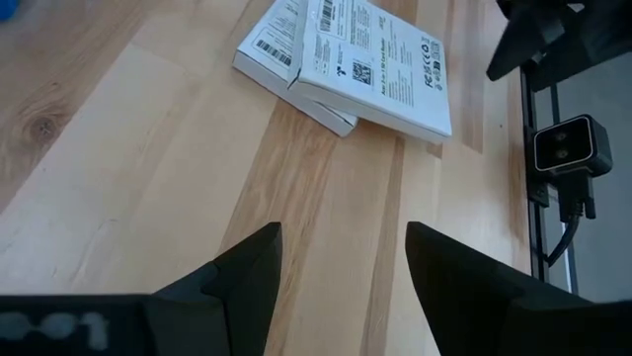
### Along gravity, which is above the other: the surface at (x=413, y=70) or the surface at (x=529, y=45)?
The surface at (x=529, y=45)

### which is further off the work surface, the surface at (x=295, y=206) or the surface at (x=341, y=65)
The surface at (x=341, y=65)

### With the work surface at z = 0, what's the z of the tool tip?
7.2cm

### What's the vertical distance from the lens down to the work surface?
16.7cm

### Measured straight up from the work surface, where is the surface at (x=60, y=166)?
0.0cm

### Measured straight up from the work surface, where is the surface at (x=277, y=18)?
2.4cm

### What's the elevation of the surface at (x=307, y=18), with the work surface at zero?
3.3cm

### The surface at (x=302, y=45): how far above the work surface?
3.3cm

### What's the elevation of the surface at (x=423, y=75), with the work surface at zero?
3.0cm

